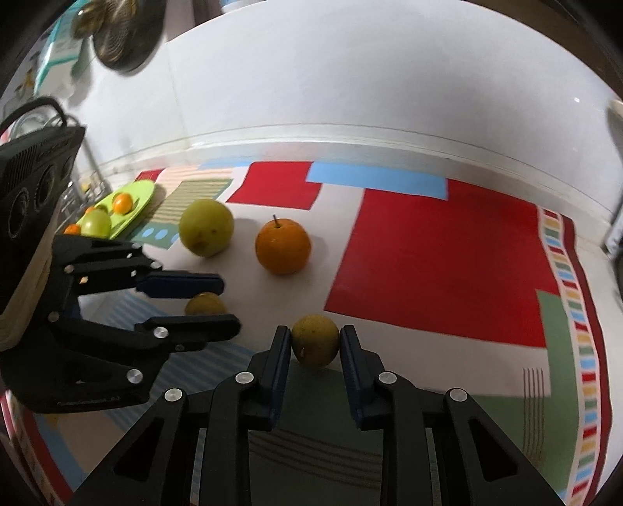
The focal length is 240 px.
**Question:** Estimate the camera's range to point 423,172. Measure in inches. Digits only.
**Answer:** 9.5

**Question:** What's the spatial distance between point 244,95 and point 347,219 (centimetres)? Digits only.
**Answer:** 22.6

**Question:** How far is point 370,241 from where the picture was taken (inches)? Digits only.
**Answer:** 7.7

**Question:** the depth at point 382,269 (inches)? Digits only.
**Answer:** 6.9

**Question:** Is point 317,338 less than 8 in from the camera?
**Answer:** yes

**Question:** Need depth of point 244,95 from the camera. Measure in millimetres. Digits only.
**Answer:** 251

